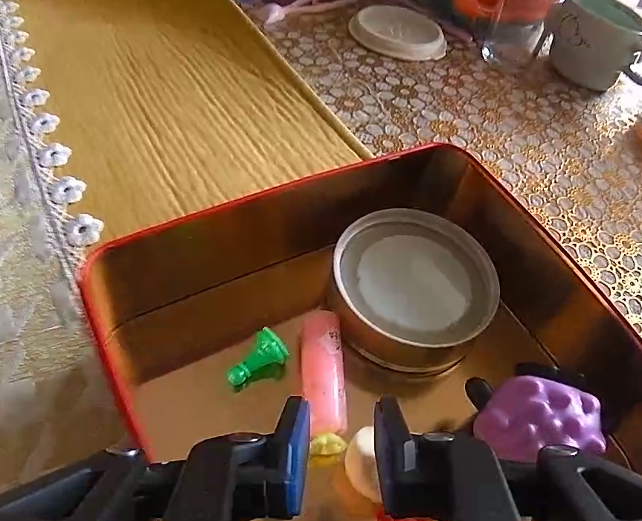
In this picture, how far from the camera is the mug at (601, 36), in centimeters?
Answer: 39 centimeters
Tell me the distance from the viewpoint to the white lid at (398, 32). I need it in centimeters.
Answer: 44 centimeters
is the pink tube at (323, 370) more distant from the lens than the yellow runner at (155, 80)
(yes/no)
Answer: No
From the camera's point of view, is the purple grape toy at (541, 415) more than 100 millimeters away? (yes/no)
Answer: Yes
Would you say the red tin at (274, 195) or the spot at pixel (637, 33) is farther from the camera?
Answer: The spot at pixel (637, 33)
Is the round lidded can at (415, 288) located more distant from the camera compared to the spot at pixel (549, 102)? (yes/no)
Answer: No
